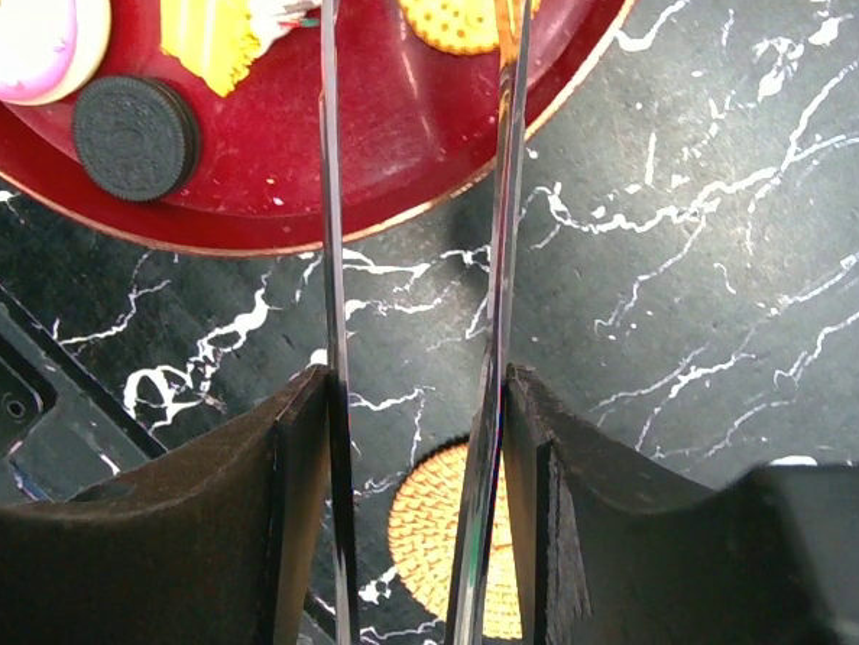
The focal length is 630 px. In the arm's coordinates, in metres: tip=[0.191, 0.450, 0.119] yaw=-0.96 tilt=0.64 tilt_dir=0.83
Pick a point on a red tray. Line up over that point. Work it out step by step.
Red tray: at (418, 94)
Spot straight below the gripper: (465, 288)
Error right in the image ≈ -0.015 m
Error up in the image ≈ 0.071 m
Image right, in the arm's axes = (cos(yaw), sin(yaw)) = (cos(-0.96), sin(-0.96)) = (0.574, -0.819)
Image up, in the arm's axes = (-sin(yaw), cos(yaw)) = (0.819, 0.574)
Move = error right × image right + error up × image up = -0.015 × (0.574, -0.819) + 0.071 × (0.819, 0.574) = (0.050, 0.053) m
Goal = tip + move = (0.191, 0.450) + (0.050, 0.053) = (0.241, 0.503) m
Distance to move = √(0.050² + 0.053²) = 0.073 m
Lined up to begin with (within 0.02 m)? 0.073 ≥ 0.02, so no
